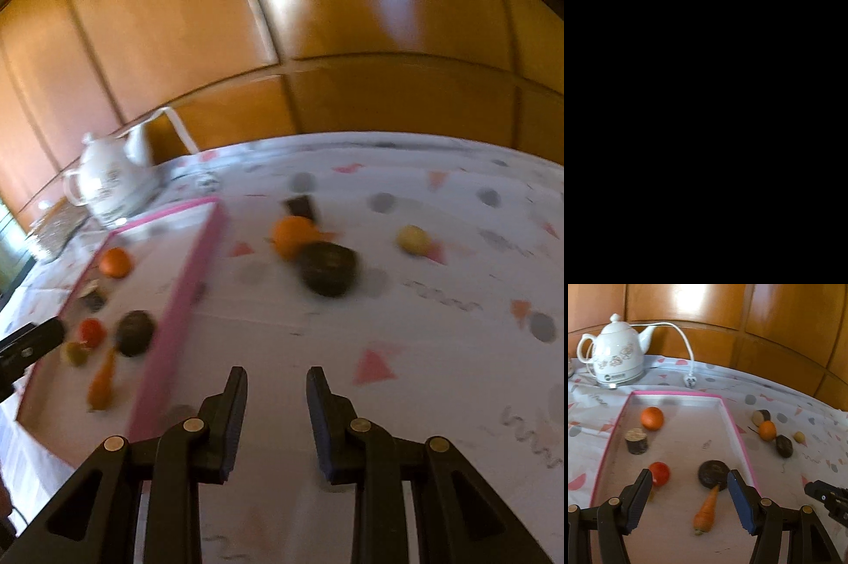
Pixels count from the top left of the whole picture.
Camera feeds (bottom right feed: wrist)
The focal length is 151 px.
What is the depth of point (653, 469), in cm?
16.9
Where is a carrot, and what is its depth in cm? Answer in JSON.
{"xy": [706, 511], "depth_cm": 14.2}
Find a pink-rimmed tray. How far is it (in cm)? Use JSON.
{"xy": [715, 432], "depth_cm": 26.1}
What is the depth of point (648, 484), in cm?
10.4
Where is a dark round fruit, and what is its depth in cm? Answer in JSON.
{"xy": [713, 475], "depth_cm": 17.3}
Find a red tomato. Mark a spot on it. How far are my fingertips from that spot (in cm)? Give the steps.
Where the fingertips would meet: pixel (688, 470), depth: about 13.1 cm
Red tomato: pixel (660, 473), depth: about 16.9 cm
Forward = object depth - fingertip depth = 16.9 - 13.1 = 3.8 cm
Right of the fingertips: about -3.3 cm
Down from the fingertips: about 1.5 cm
Total distance = sqrt(forward^2 + right^2 + down^2) = sqrt(3.8^2 + (-3.3)^2 + 1.5^2) = 5.3 cm
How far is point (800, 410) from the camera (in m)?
0.35
